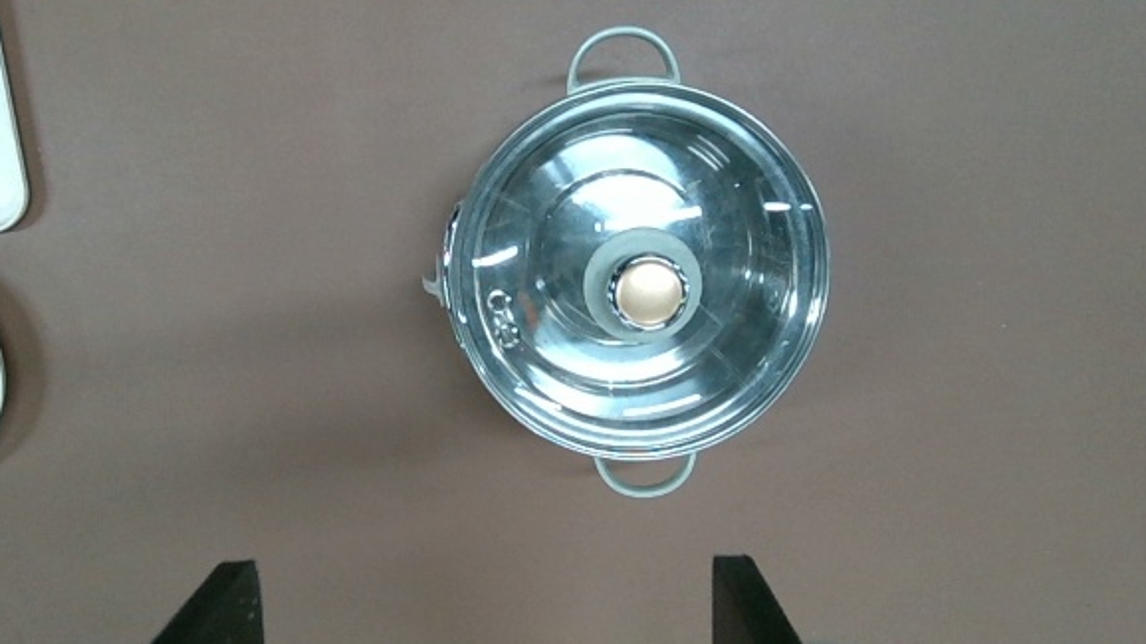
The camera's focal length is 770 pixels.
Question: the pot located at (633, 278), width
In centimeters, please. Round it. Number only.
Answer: 24

